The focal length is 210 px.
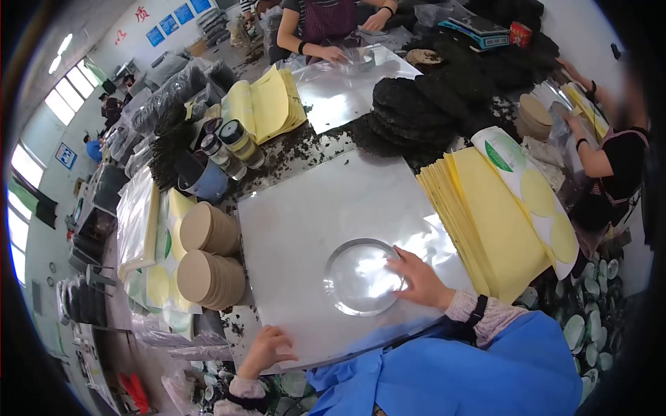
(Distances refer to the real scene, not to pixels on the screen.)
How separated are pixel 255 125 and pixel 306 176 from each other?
0.344 meters

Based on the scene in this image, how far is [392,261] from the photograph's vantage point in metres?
0.409

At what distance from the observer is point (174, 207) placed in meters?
0.630

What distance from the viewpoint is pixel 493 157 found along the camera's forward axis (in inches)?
18.60

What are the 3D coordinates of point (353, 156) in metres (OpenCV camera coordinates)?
(0.053, -0.119, 0.612)

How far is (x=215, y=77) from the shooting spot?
140.5 cm

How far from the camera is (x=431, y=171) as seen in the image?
498mm

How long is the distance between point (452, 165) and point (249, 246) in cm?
58.2

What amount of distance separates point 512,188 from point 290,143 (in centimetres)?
71.4

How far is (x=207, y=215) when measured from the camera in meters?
0.511

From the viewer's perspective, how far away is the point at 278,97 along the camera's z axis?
779mm

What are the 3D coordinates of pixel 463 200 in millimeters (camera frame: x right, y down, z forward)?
(306, 7, 443)

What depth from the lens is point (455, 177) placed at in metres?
0.451

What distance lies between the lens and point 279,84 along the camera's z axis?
0.849 metres

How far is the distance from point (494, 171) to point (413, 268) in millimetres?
370

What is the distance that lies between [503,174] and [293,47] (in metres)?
1.012

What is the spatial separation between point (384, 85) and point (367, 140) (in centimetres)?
20.1

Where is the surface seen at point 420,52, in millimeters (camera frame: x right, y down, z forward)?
(406, -684, 775)
